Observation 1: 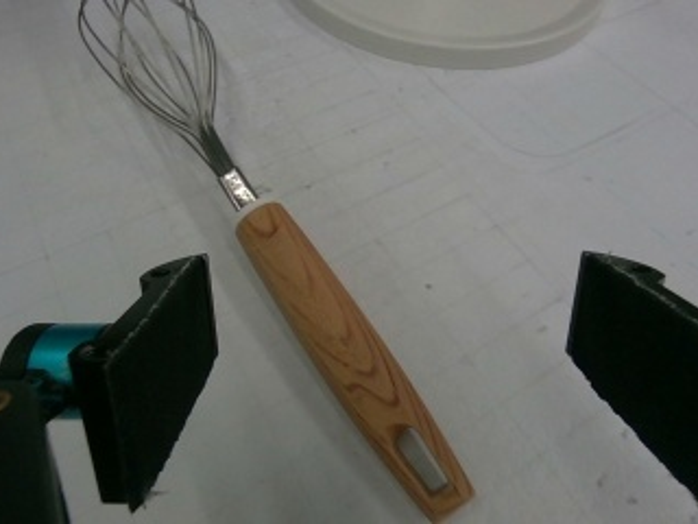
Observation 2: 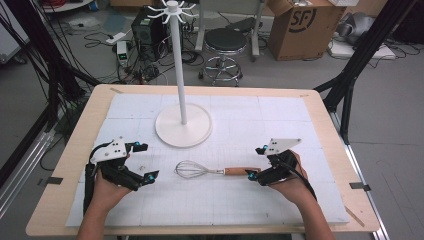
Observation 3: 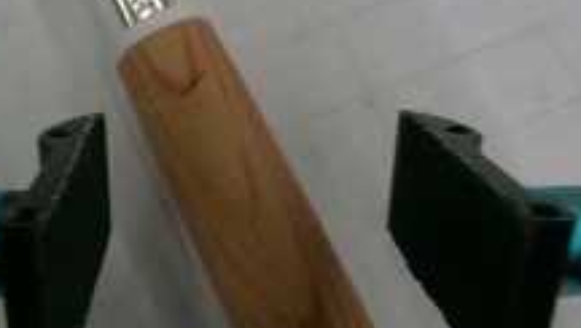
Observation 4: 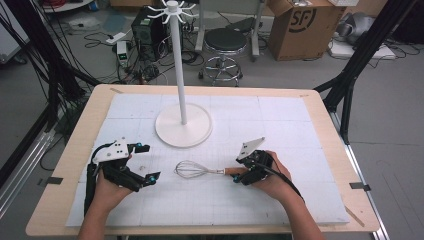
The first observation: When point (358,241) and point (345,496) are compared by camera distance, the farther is point (358,241).
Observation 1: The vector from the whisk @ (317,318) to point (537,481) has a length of 8.6cm.
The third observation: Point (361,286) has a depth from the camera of 12.5cm.
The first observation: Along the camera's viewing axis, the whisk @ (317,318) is 15.5cm out.
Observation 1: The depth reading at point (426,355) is 17.0cm.
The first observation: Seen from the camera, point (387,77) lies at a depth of 25.1cm.
